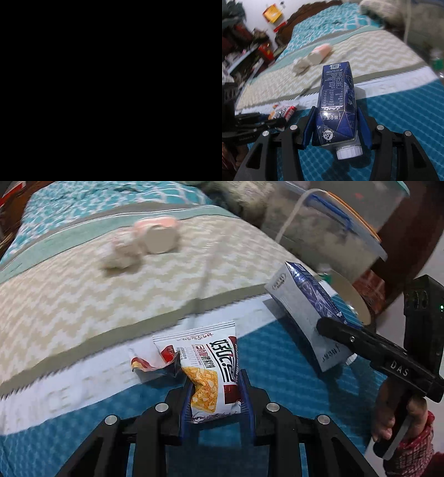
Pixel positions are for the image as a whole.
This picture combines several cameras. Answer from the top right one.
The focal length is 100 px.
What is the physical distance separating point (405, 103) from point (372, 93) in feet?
0.21

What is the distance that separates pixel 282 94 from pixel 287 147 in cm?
28.1

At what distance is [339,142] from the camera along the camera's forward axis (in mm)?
81

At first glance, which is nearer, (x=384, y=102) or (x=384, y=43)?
(x=384, y=102)

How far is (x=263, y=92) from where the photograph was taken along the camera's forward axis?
0.40 meters

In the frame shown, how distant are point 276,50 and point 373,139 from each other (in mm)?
2368

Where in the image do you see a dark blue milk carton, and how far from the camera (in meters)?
(337,98), 0.110 meters

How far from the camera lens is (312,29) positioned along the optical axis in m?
1.25

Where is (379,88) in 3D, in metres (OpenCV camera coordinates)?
(0.085, -0.004, 0.165)

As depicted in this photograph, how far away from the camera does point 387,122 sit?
121mm

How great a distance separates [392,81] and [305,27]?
188.3cm

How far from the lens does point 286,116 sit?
17.8 centimetres

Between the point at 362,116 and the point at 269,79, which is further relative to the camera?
the point at 269,79

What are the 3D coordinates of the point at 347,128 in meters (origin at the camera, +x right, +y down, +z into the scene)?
(0.013, 0.036, 0.088)

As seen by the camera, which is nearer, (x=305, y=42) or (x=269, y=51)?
(x=305, y=42)

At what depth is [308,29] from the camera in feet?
4.41

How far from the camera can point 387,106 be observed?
0.446 ft

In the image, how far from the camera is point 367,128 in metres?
0.08
